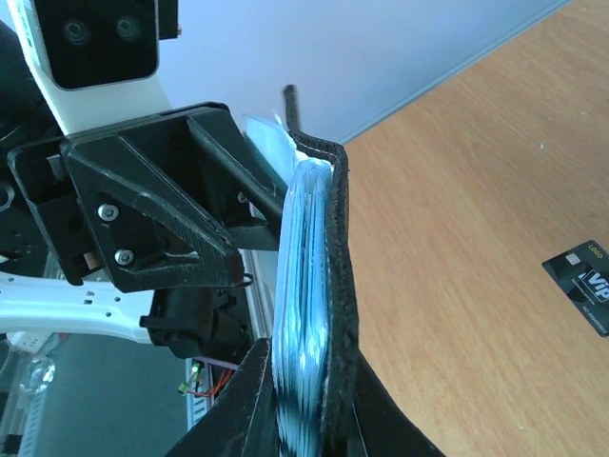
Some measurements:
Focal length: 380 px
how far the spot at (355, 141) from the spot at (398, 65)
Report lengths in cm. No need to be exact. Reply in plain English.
Straight-line distance, the spot at (355, 141) to the spot at (398, 65): 15 centimetres.

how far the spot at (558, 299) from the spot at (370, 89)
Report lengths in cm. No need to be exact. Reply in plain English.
Straight-line distance, the spot at (558, 299) to the spot at (370, 89): 44 centimetres.

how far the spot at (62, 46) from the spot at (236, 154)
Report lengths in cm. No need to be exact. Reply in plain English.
Straight-line distance, the spot at (62, 46) to the spot at (236, 154): 7 centimetres.

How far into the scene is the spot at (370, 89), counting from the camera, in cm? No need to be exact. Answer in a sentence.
The spot at (370, 89) sits 65 centimetres from the camera.

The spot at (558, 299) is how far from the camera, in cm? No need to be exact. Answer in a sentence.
The spot at (558, 299) appears at a camera distance of 36 centimetres.

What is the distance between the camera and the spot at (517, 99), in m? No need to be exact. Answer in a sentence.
The estimated depth of the spot at (517, 99) from the camera is 0.50 metres.

